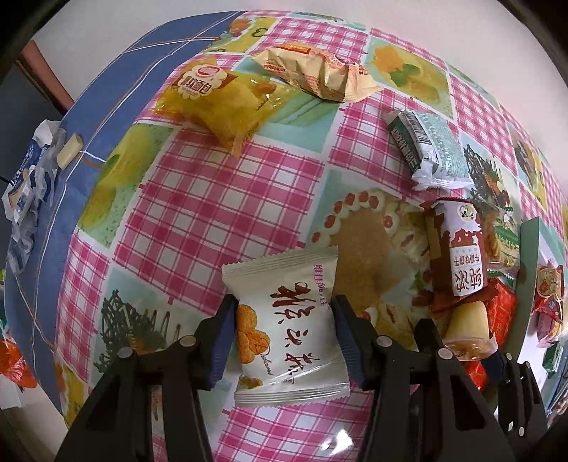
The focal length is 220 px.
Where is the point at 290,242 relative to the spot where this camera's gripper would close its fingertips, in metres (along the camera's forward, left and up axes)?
(0.001, -0.005, 0.036)

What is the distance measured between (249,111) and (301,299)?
0.114 meters

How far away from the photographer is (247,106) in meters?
0.115

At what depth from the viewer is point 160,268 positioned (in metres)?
0.128

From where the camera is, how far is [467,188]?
0.140 meters

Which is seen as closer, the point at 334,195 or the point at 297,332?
the point at 297,332

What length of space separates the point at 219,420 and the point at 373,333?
119 millimetres

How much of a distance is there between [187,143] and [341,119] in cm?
12.5

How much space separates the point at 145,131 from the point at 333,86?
0.546 ft

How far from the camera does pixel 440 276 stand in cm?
11.7

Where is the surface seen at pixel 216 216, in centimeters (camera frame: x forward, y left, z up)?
(13.6, 4.3, 1.7)

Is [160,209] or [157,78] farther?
[157,78]

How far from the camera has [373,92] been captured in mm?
139

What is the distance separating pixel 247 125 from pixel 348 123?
83 millimetres

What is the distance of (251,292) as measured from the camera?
10.8 cm

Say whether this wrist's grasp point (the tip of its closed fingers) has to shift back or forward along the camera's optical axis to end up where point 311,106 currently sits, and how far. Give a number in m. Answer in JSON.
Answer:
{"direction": "forward", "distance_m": 0.024}

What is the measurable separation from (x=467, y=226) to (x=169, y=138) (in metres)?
0.237

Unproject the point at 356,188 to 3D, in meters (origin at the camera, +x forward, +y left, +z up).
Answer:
(0.139, -0.050, 0.038)

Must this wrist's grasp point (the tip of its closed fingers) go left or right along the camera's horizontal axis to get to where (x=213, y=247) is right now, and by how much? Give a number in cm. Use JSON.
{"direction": "left", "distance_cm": 4.3}

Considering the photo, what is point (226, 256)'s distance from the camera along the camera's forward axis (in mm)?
130

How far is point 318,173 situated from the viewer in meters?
0.142

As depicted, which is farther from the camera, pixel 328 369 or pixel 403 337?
pixel 403 337

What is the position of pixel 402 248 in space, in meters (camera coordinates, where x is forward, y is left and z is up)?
(0.131, -0.080, -0.003)

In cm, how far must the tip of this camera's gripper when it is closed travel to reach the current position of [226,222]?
6.0

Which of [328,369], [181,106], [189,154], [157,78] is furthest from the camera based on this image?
[157,78]

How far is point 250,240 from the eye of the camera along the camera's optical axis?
5.22 inches

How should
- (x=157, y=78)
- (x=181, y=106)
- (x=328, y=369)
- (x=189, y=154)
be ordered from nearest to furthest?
1. (x=328, y=369)
2. (x=181, y=106)
3. (x=189, y=154)
4. (x=157, y=78)
